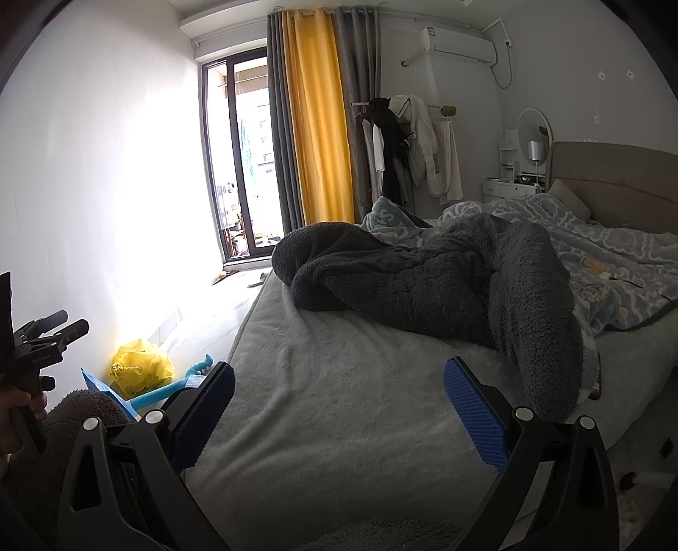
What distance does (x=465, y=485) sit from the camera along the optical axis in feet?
0.588

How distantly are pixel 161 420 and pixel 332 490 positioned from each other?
0.217m

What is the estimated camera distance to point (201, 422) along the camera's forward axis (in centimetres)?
7.4

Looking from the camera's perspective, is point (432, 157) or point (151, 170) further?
point (432, 157)

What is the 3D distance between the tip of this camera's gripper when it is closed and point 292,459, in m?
0.194

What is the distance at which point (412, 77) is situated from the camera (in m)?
1.820

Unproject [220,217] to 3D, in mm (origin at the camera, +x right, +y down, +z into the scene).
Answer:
(-1192, -694, 2390)

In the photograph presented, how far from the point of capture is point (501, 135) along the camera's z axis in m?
1.973

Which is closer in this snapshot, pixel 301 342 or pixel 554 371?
pixel 554 371

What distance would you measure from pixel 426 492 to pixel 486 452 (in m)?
0.192

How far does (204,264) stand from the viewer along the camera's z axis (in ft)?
6.833

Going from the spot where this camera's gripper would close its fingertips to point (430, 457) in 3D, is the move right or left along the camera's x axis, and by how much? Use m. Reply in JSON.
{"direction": "right", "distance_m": 0.097}

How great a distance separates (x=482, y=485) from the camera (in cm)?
17.3

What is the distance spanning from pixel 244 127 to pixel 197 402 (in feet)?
8.967

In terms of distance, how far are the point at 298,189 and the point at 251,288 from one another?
89.2cm

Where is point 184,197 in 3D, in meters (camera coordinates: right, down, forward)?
(-1.250, -0.716, 1.768)

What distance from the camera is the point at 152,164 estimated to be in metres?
1.281

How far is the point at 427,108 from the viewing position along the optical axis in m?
1.773

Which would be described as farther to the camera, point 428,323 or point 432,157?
point 432,157

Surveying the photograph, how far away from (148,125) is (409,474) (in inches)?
82.43

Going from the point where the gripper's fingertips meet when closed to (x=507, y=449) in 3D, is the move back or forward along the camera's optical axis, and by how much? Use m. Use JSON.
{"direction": "back", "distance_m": 0.075}

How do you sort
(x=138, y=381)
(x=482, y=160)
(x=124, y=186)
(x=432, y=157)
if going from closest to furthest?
(x=138, y=381) → (x=124, y=186) → (x=432, y=157) → (x=482, y=160)

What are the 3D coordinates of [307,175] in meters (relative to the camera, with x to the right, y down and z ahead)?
(-0.262, -0.911, 2.016)

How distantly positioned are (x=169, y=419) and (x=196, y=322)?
1727 millimetres

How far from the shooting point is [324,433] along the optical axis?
0.269 metres

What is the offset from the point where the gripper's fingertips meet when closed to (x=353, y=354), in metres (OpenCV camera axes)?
(0.024, 0.078, 0.292)

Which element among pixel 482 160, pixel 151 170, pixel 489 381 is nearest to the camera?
pixel 489 381
